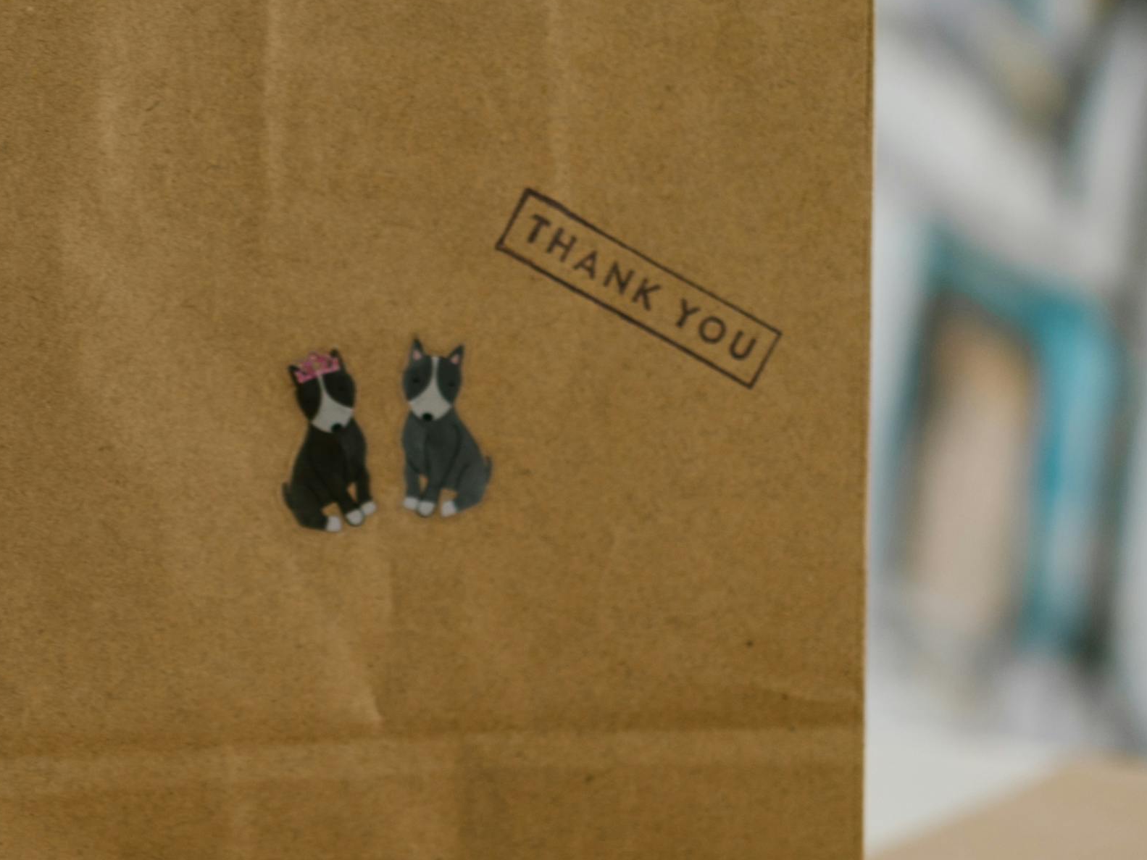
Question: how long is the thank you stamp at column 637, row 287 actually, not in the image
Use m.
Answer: 0.043 m

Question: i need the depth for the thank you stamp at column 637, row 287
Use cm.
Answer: 59.8 cm

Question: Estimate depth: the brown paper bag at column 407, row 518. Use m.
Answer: 0.594 m

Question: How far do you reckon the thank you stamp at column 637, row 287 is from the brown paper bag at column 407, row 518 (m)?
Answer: 0.049 m

